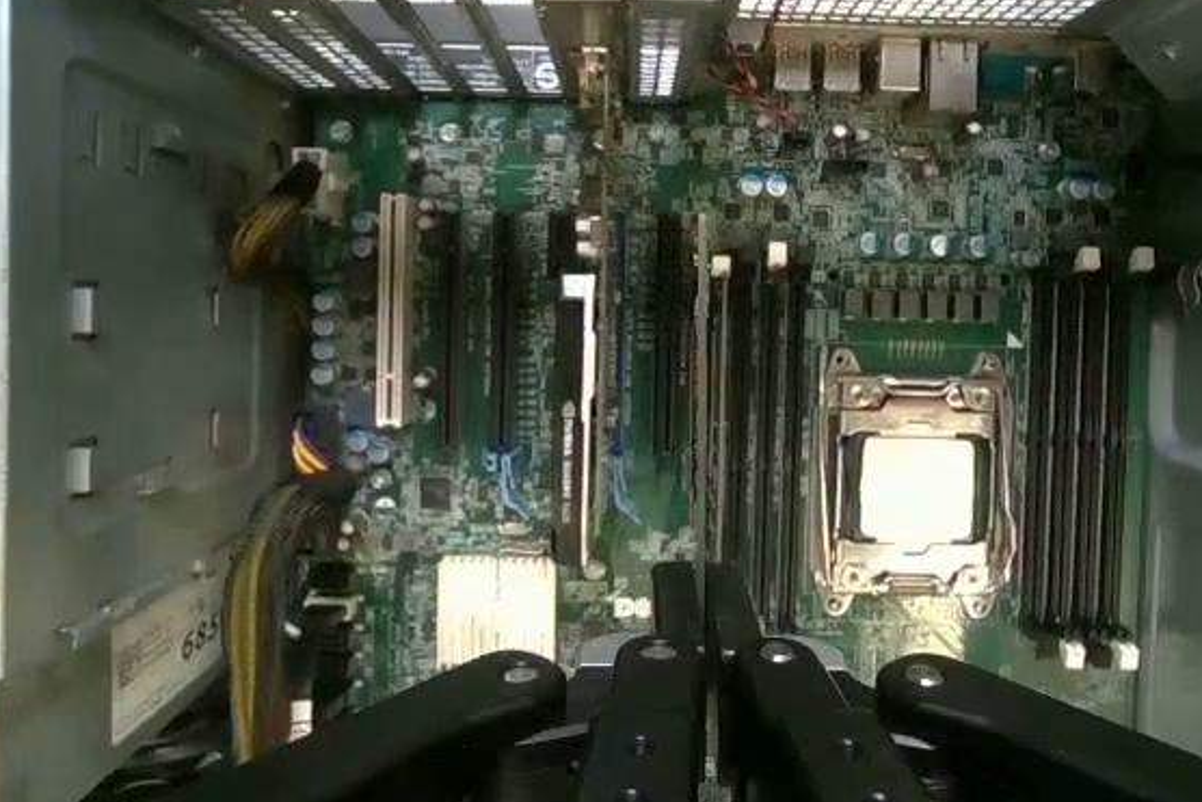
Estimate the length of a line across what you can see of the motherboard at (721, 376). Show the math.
Actual span ≈ 31.6 cm
Edges: (310, 368), (1142, 385)
Span in the image = √((1142 − 310)² + (385 − 368)²) = 832 px
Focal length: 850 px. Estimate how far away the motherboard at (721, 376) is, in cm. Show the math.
Distance = focal length × actual span / span in the image = 850 × 31.6 / 832 = 32.3 cm
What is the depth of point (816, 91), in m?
0.319
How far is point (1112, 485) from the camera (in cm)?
32.2
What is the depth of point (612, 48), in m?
0.254
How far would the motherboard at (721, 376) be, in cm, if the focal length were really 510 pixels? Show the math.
Distance = focal length × actual span / span in the image = 510 × 31.6 / 832 = 19.4 cm
